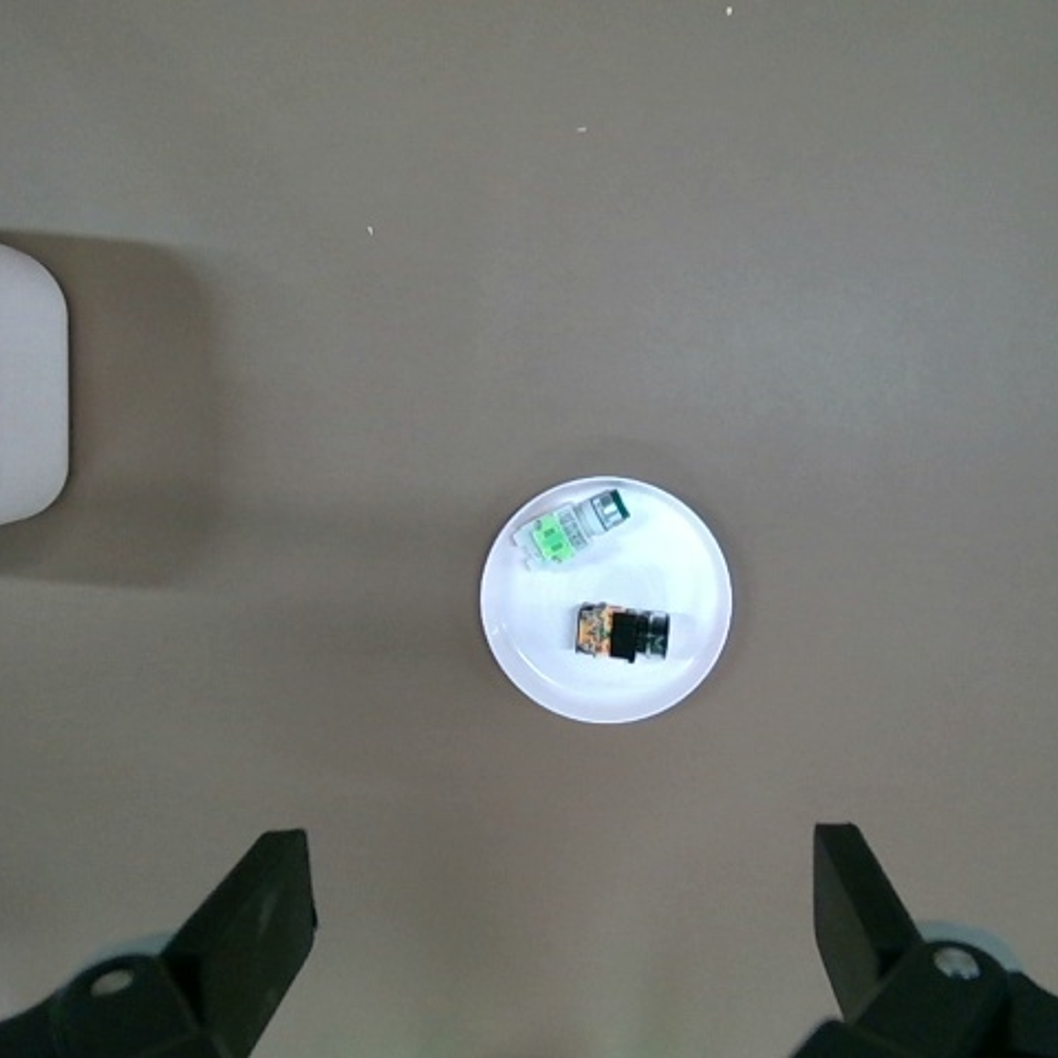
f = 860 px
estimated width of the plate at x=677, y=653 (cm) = 19
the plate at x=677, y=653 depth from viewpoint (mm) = 641
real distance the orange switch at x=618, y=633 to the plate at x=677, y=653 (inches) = 2
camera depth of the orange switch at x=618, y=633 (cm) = 62
